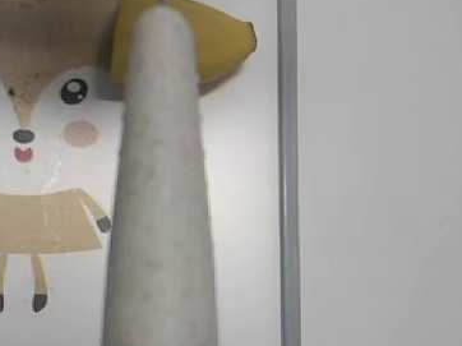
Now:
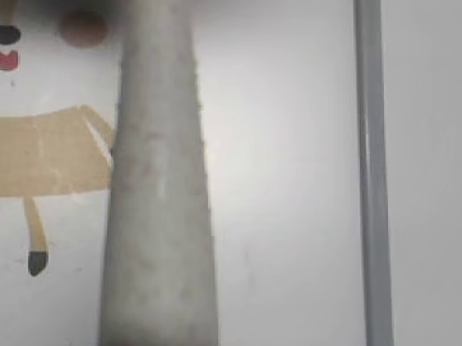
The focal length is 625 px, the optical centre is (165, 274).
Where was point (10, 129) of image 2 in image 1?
[24, 204]
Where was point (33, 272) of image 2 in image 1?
[36, 309]
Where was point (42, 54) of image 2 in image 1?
[50, 150]
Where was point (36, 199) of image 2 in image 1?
[41, 256]
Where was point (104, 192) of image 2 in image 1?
[92, 252]
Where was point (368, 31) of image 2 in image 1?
[287, 141]
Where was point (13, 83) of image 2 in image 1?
[27, 171]
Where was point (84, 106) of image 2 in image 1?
[79, 189]
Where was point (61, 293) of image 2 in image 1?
[57, 325]
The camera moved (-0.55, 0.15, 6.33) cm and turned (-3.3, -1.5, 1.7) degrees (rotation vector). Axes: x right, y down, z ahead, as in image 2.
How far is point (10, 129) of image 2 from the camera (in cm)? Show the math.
Same point in image 1: (24, 204)
Lens distortion: small
Corrected for the turn = (24, 204) rotated by (3.3, 1.5, -1.7) degrees = (38, 172)
Shift in y = 172 - 129 = 43 px
Pixels from centre = 172 - 274 = -102 px
Depth = (focal length * move down - pixels from centre * move ahead) / shift = (625 * 0.15 - (-102) * 6.33) / 43 = (93.75 - (-645.66)) / 43 = 739.41 / 43 = 17.2 cm
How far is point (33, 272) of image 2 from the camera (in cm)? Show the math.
Same point in image 1: (36, 309)
Lens distortion: small
Corrected for the turn = (36, 309) rotated by (3.3, 1.5, -1.7) degrees = (54, 276)
Shift in x = 54 - 33 = 21 px
Pixels from centre = 54 - 165 = -111 px
Depth = (focal length * move right - pixels from centre * move ahead) / shift = (625 * (-0.55) - (-111) * 6.33) / 21 = (-343.75 - (-702.63)) / 21 = 358.88 / 21 = 17.1 cm
